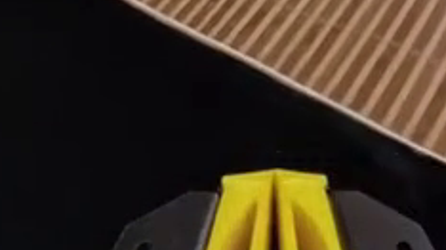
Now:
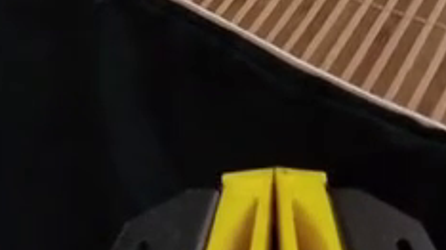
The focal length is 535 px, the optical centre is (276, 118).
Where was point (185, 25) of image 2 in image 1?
[187, 51]
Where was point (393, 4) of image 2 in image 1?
[390, 41]
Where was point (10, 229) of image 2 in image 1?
[28, 237]
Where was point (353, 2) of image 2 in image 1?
[354, 37]
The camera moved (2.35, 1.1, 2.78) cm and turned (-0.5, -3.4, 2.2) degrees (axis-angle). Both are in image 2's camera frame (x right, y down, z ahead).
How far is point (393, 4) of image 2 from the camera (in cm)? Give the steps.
Same point in image 1: (390, 41)
Lens distortion: small
Corrected for the turn = (390, 41) rotated by (0.5, 3.4, -2.2) degrees = (421, 30)
Shift in x = 421 - 393 = 28 px
Pixels from centre = 421 - 276 = 145 px
Depth = (focal length * move right - pixels from centre * move ahead) / shift = (535 * 2.35 - 145 * 2.78) / 28 = (1257.25 - 403.1) / 28 = 854.15 / 28 = 30.5 cm
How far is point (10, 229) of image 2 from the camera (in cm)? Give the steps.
Same point in image 1: (28, 237)
Lens distortion: too large to triangulate
Depth by eye: about 28.4 cm
